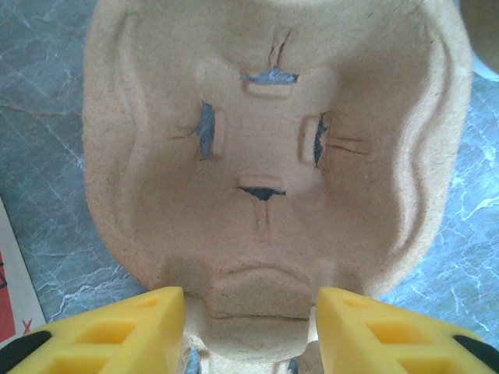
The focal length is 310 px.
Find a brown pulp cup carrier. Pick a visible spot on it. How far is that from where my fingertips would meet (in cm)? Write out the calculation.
Where the fingertips would meet: at (249, 301), depth ≈ 9.4 cm
Brown pulp cup carrier: at (382, 66), depth ≈ 9.4 cm
Forward = object depth - fingertip depth = 9.4 - 9.4 = 0.0 cm
Right of the fingertips ≈ 4.1 cm
Down from the fingertips ≈ -7.2 cm
Total distance = sqrt(forward^2 + right^2 + down^2) = sqrt(0.0^2 + 4.1^2 + (-7.2)^2) = 8.3 cm
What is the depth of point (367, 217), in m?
0.099
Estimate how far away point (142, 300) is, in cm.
7.9
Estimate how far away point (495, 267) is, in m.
0.142
